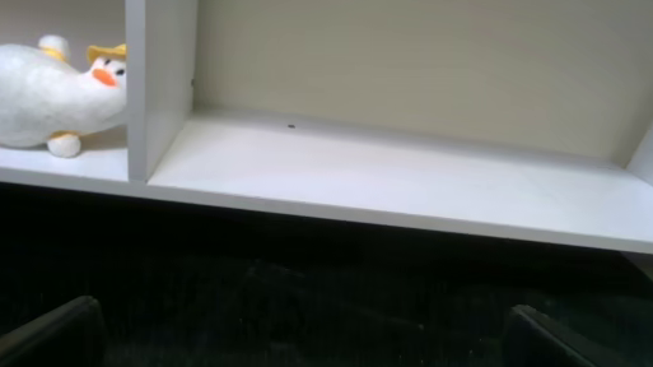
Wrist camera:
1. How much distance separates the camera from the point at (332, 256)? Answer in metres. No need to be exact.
about 0.41 metres
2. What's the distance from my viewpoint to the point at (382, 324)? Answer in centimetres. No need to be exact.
about 35 centimetres
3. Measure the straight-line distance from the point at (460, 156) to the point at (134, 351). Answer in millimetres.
about 397 millimetres
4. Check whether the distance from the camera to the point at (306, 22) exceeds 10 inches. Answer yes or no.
yes
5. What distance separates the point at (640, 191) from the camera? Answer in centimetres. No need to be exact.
about 51 centimetres
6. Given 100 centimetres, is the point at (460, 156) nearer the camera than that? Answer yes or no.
yes
